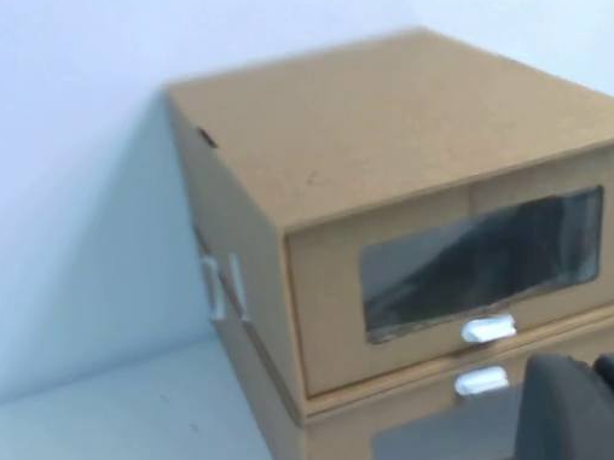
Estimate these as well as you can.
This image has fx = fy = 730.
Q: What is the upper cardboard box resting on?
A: Another cardboard box
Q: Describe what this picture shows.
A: Two brown cardboard boxes with dark window panels and small white tabs are stacked against a pale bluish-white wall, with a dark gripper part at the lower right edge.
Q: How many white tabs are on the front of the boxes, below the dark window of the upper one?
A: Two
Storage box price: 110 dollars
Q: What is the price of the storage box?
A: 110 dollars
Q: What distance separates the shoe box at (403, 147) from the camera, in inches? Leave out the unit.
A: 19.6
